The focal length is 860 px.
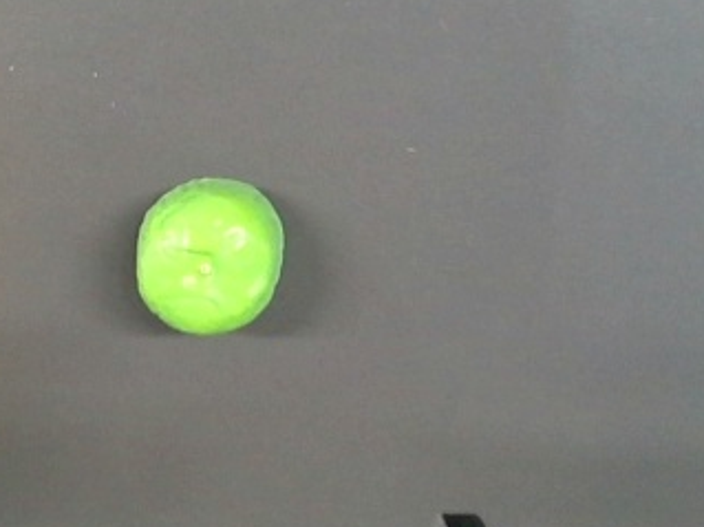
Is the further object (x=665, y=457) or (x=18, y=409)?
(x=665, y=457)

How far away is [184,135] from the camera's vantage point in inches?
17.04

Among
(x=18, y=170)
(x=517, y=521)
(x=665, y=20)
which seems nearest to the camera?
(x=18, y=170)

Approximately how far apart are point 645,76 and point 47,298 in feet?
1.084

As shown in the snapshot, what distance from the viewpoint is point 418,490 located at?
483 mm

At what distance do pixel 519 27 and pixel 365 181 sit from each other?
109 mm

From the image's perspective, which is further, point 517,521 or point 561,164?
point 517,521

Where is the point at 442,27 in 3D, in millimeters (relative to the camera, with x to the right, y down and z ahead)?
(45, -119, 440)

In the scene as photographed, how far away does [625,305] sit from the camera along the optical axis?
47.8cm

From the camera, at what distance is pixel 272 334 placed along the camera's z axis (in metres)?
0.457

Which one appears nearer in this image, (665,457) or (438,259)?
(438,259)

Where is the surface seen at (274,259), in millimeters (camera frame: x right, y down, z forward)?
(-36, -2, 395)

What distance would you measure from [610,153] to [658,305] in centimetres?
8.6

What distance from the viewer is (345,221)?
0.451 m

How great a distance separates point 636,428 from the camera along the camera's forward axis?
49.2cm

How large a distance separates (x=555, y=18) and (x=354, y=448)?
0.248 meters

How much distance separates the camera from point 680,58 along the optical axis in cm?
45.8

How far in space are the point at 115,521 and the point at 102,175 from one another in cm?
19.3

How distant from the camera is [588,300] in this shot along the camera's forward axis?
1.559ft

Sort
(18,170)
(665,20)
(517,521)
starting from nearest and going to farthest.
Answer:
(18,170)
(665,20)
(517,521)

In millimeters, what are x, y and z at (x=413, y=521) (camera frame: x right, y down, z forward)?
(33, 143, 486)

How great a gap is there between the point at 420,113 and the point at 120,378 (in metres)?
0.211

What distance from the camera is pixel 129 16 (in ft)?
1.373
